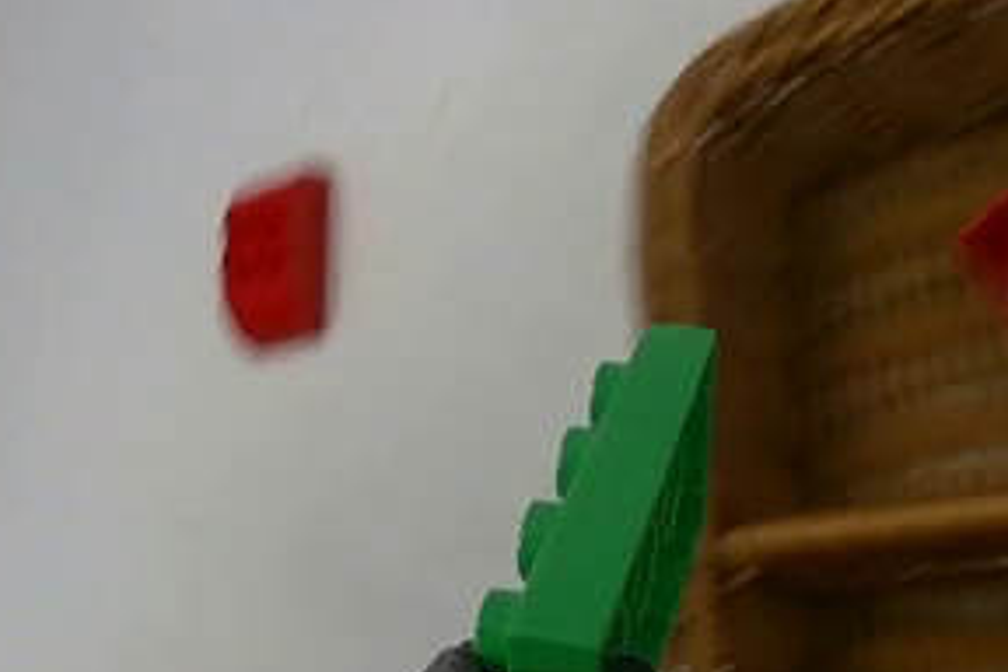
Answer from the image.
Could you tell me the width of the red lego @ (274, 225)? approximately 36 millimeters
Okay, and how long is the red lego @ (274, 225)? approximately 54 millimeters
